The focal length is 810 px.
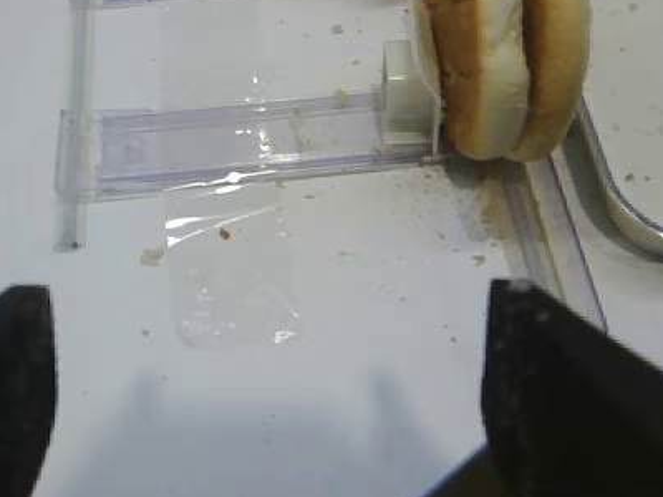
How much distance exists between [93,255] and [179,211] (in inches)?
1.41

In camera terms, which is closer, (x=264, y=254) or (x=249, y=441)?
(x=249, y=441)

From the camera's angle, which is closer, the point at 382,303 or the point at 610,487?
the point at 610,487

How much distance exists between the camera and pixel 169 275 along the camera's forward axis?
0.296m

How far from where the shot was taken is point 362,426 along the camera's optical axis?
27.5cm

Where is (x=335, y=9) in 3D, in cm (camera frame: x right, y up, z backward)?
(0.2, 10.6, -35.4)

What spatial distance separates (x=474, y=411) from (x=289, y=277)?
0.076m

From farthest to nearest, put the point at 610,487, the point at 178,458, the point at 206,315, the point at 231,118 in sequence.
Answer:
the point at 231,118 → the point at 206,315 → the point at 178,458 → the point at 610,487

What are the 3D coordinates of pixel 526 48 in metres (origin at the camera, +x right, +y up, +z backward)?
(0.060, 0.062, -0.252)

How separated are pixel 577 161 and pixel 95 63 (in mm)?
202

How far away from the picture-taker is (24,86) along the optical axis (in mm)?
331

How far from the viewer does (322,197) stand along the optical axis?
311 mm

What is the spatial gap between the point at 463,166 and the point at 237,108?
0.093 metres

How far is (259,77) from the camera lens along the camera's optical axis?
33.6 cm

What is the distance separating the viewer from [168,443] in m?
0.270

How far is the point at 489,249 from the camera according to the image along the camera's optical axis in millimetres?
304

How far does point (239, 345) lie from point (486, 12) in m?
0.137

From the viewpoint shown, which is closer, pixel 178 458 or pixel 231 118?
pixel 178 458

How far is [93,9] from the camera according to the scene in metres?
0.351

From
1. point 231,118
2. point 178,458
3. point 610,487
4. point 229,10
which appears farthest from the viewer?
point 229,10

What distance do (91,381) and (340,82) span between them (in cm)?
15.4

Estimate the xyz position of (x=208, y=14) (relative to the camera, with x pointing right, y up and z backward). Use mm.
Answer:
(-55, 104, -351)

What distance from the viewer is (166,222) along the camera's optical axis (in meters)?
0.305
